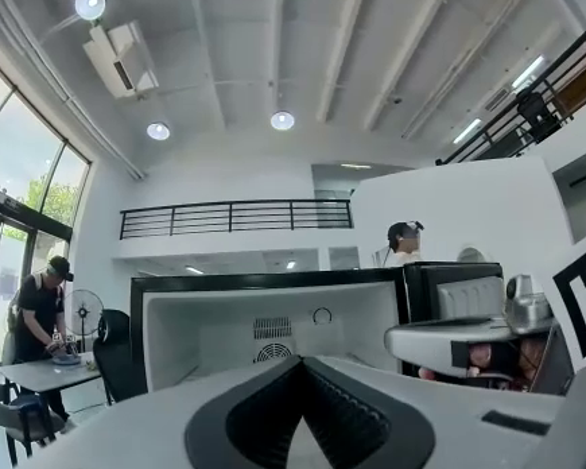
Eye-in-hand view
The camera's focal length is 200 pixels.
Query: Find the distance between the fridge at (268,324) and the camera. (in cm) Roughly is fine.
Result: 44 cm
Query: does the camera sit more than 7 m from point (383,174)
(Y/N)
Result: N
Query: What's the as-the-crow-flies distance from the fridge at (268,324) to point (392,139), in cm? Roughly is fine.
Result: 650 cm
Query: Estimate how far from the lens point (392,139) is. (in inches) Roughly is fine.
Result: 212 in
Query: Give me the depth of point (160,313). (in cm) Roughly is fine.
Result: 27 cm
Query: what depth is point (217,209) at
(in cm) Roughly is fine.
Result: 438 cm
